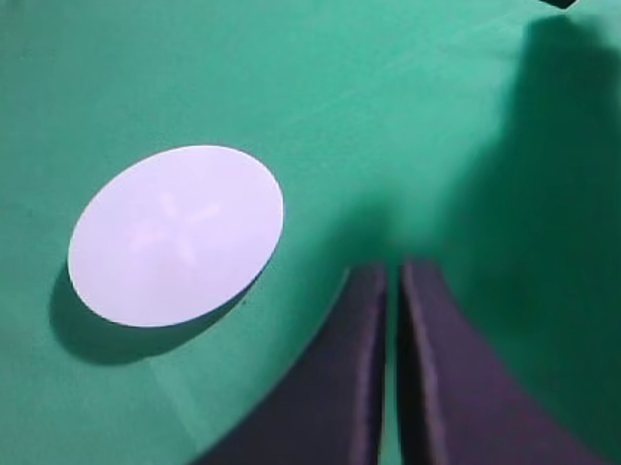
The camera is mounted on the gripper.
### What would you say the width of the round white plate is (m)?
0.118

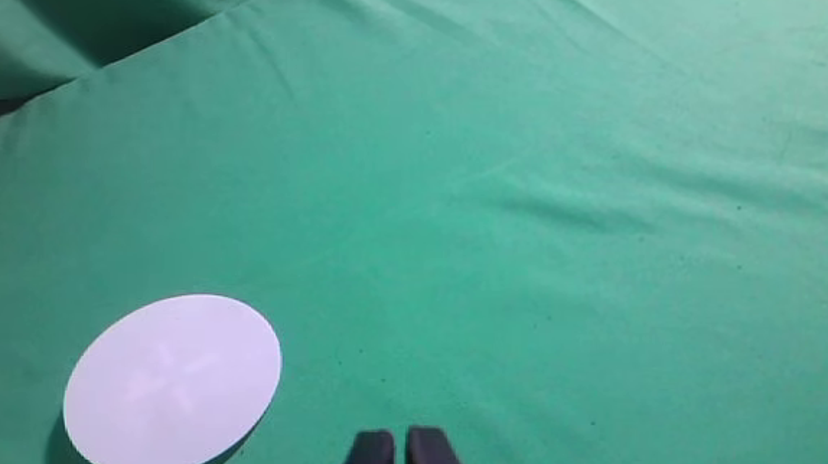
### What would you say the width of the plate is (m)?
0.117

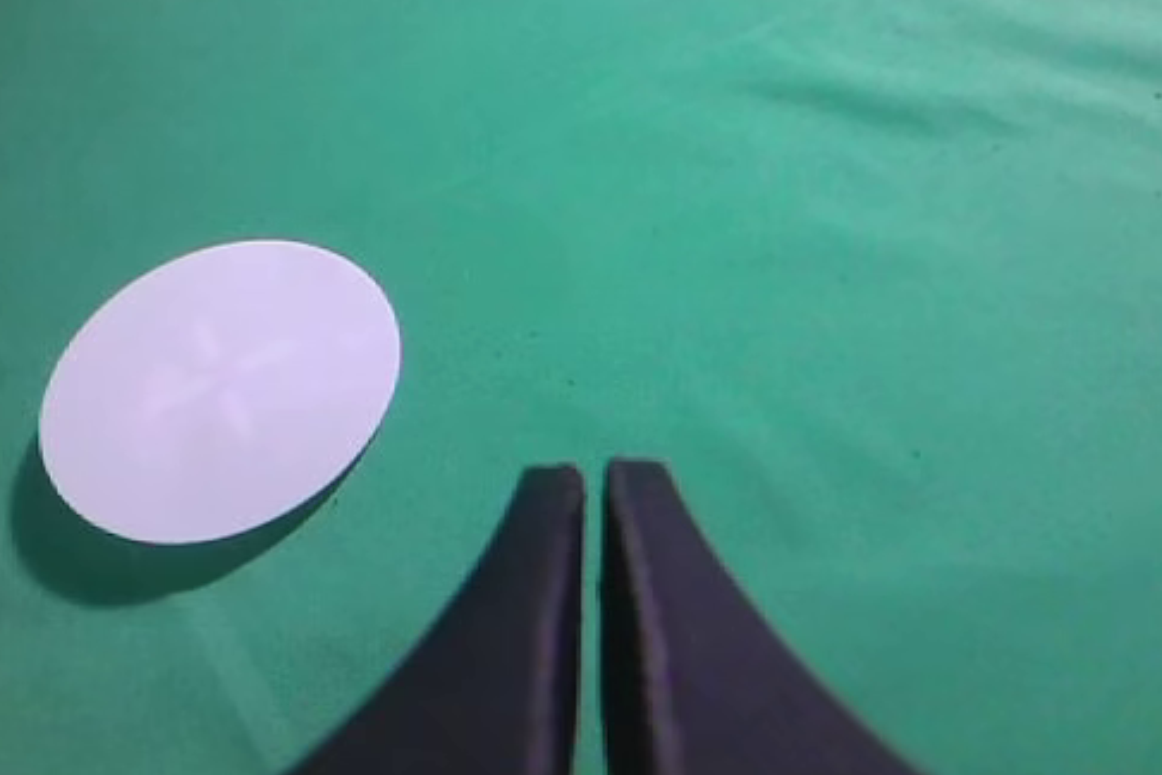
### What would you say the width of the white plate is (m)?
0.118

